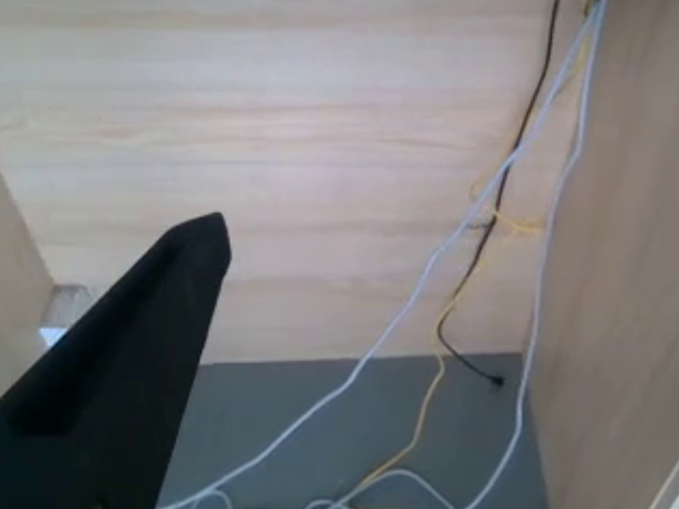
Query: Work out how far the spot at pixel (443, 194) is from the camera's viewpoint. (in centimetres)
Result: 93.7 centimetres
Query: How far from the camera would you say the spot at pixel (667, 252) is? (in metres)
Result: 0.597 metres
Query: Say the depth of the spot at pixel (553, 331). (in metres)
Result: 0.963 metres
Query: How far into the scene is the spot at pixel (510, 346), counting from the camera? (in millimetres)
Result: 1156 millimetres
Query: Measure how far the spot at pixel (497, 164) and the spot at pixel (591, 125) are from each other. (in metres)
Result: 0.149 metres
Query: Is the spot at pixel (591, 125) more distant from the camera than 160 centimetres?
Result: no
